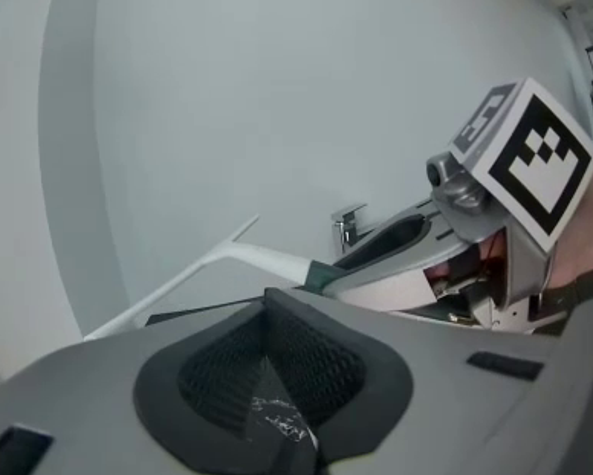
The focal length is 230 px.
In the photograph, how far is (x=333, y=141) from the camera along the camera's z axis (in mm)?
525

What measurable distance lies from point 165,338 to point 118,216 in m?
0.517

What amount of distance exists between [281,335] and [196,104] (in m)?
0.512

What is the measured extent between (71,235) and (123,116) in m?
0.290

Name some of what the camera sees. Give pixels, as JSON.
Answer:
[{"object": "counter", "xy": [194, 312]}]

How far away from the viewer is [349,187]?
564mm

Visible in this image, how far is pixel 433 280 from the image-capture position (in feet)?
0.471

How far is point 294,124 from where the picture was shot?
0.491 m

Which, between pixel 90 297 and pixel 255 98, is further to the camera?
pixel 255 98

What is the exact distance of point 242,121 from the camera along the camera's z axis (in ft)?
1.508

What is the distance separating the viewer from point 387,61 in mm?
490

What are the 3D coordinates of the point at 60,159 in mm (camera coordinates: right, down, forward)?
(-419, -116, 268)

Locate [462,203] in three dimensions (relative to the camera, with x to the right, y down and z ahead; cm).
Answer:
(10.6, -1.7, 13.4)

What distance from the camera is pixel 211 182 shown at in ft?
1.573

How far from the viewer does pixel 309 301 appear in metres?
0.105

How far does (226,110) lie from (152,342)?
1.658ft

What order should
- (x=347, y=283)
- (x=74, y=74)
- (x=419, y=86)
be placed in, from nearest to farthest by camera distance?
(x=347, y=283) → (x=74, y=74) → (x=419, y=86)
